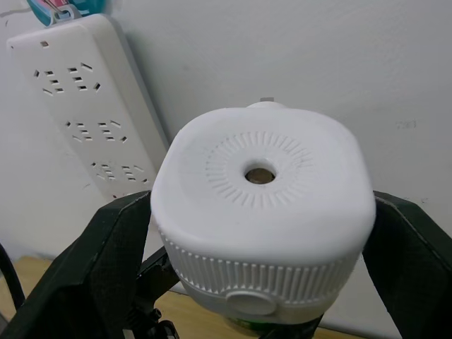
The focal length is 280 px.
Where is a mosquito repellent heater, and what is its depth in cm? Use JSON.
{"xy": [263, 203], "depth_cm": 6.9}
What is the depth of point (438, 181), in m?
0.172
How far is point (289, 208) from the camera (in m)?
0.068
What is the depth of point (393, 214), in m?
0.074
